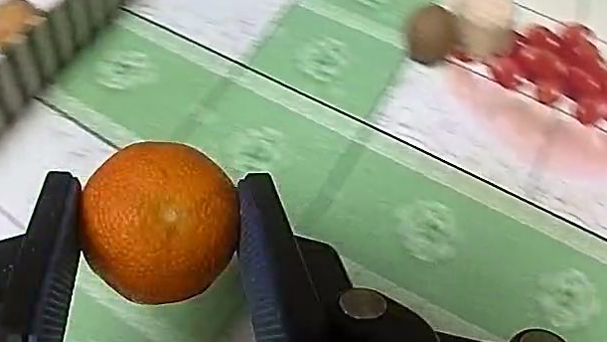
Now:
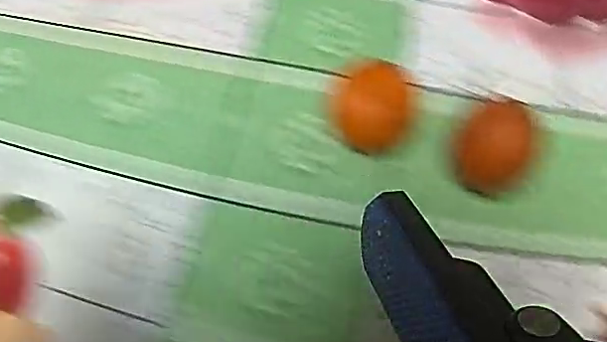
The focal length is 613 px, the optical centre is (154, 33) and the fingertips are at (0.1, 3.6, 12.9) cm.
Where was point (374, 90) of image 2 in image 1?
out of view
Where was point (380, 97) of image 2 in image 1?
out of view
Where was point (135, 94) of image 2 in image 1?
[577, 299]
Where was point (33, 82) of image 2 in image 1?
[462, 255]
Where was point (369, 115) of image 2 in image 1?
out of view
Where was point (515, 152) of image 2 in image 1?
out of view
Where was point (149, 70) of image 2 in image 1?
[587, 268]
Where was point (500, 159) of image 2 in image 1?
out of view
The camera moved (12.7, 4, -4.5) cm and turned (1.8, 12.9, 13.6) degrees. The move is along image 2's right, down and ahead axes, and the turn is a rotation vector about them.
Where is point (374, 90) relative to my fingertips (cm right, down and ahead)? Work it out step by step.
Match in image 1: out of view, so can't triangulate
Depth by eye ≈ 18.5 cm
Right of the camera ≈ 7.0 cm
Down from the camera ≈ 1.8 cm
From the fingertips = (right, down, depth) − fingertips = (7.0, 1.8, 18.5) − (0.1, 3.6, 12.9) = (6.9, -1.8, 5.6) cm
If I closed now, would that point be between the fingertips? no
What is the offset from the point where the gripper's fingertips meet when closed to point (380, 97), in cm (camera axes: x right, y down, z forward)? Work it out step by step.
Match in image 1: out of view, so can't triangulate
Depth by eye ≈ 18.4 cm
Right of the camera ≈ 7.2 cm
Down from the camera ≈ 2.0 cm
From the fingertips = (right, down, depth) − fingertips = (7.2, 2.0, 18.4) − (0.1, 3.6, 12.9) = (7.1, -1.6, 5.5) cm
If I closed now, would that point be between the fingertips? no
